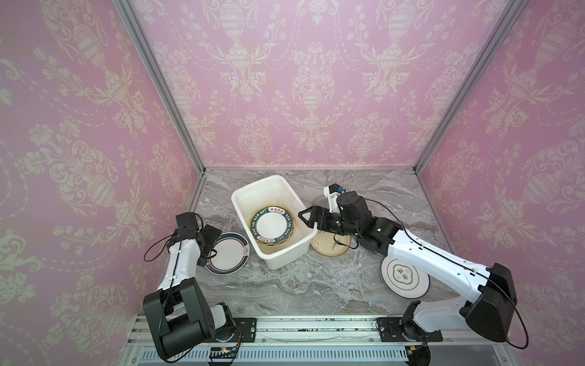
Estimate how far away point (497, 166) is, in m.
0.787
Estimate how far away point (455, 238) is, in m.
0.992
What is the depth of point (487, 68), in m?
0.824
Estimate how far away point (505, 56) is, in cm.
75.4
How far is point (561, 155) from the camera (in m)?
0.600
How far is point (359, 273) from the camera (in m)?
0.879
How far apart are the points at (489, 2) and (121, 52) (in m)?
1.175
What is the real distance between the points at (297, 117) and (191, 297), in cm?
83.3
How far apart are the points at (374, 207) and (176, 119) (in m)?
0.990
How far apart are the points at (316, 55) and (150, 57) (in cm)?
60.0
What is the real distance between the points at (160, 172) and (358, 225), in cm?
81.1
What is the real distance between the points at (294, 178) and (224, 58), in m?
0.614
